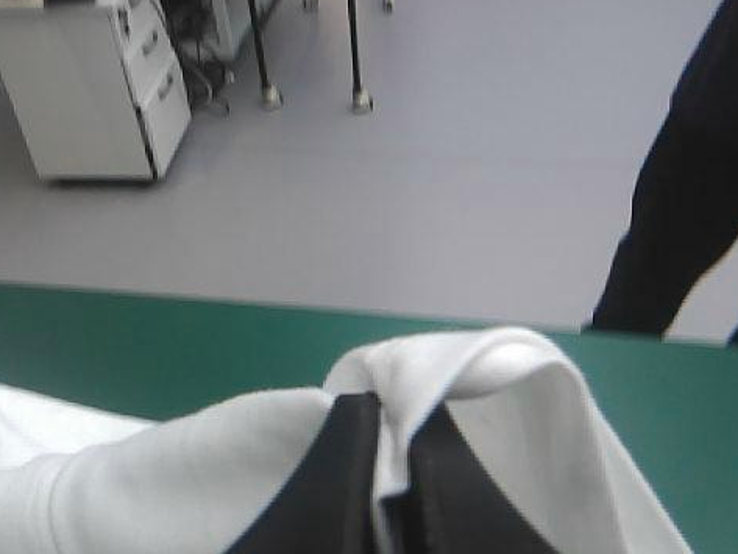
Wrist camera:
Q: Estimate the distance from the camera to point (582, 236).
Options: 219 cm | 102 cm | 47 cm
A: 219 cm
Q: how much deeper in the frame is point (535, 16) than point (202, 289)
Options: 29 cm | 123 cm | 253 cm | 60 cm
A: 123 cm
Q: Quick one: depth of point (194, 316)?
Options: 44 cm | 90 cm
A: 90 cm
Q: Please tell me the depth of point (212, 44) as seen from the camera.
Options: 595 cm | 216 cm | 424 cm | 303 cm
A: 303 cm
Q: Is it the case that point (325, 344) is closer to the camera than point (539, 55)?
Options: Yes | No
A: Yes
